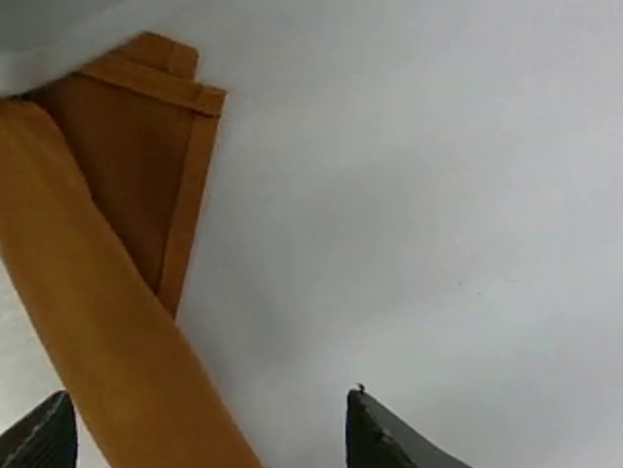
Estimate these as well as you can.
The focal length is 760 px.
[request] What's the distance to the napkin at (x=125, y=333) from the camera position? No need to be exact. Reply in plain English.
[reply] Approximately 19 cm.
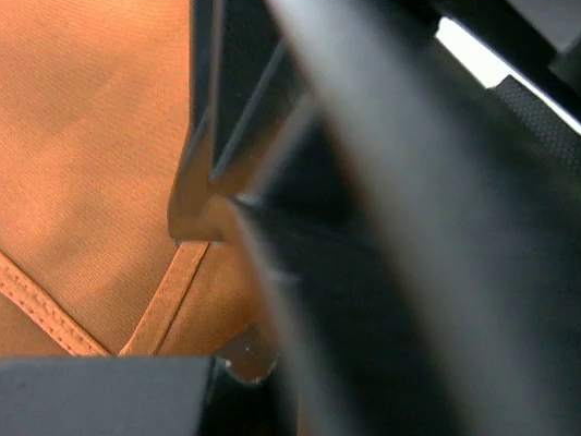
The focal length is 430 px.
[request] What's the distance to the flat stitched hem at (x=31, y=294) from the camera position? No need to be exact. Reply in plain English.
[reply] Approximately 14 cm.
